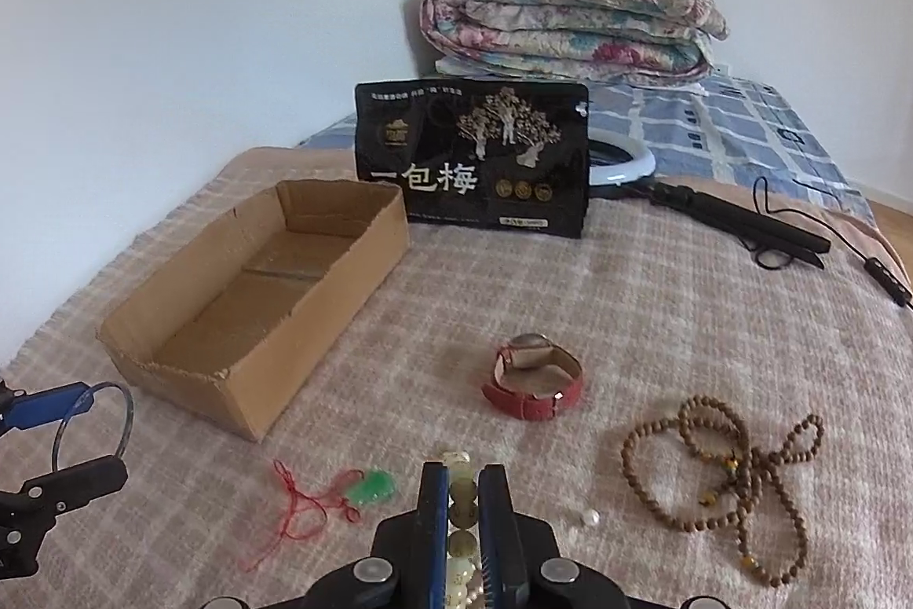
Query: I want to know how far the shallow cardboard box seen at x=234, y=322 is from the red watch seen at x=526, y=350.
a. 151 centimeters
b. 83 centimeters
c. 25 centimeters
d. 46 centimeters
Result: c. 25 centimeters
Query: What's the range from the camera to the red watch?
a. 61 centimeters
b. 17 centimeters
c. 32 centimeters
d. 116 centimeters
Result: c. 32 centimeters
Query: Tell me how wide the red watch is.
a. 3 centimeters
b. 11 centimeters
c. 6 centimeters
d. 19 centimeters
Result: c. 6 centimeters
